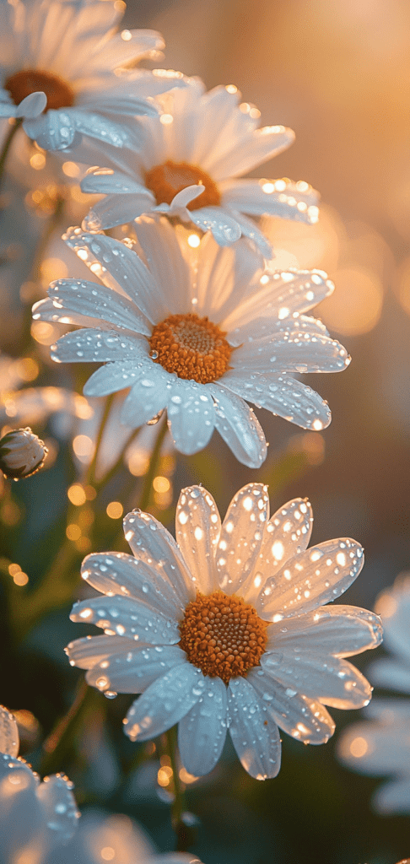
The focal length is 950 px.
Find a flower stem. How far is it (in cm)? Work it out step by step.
Location: (153, 467)
Endpoints: (142, 509), (164, 418)
Span in the image = sqrt((164 - 142)^2 + (509 - 418)^2) = 94 px
Actual span ≈ 1.5 cm
Depth = focal length * actual span / span in the image = 950 * 1.5 / 94 = 15.2 cm
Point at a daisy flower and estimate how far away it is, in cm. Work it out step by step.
Location: (196, 336)
Endpoints: (51, 284), (328, 408)
Span in the image = sqrt((328 - 51)^2 + (408 - 284)^2) = 303 px
Actual span ≈ 4.8 cm
Depth = focal length * actual span / span in the image = 950 * 4.8 / 303 = 15.0 cm
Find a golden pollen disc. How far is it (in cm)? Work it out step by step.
Location: (223, 635)
Endpoints: (188, 603), (257, 665)
Span in the image = sqrt((257 - 188)^2 + (665 - 603)^2) = 93 px
Actual span ≈ 1.4 cm
Depth = focal length * actual span / span in the image = 950 * 1.4 / 93 = 14.3 cm
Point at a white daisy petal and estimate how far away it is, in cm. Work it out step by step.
Location: (327, 632)
Endpoints: (268, 635), (380, 628)
Span in the image = sqrt((380 - 268)^2 + (635 - 628)^2) = 112 px
Actual span ≈ 1.6 cm
Depth = focal length * actual span / span in the image = 950 * 1.6 / 112 = 13.6 cm
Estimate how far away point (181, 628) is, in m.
0.141
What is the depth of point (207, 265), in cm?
15.6
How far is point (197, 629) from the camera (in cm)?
14.1
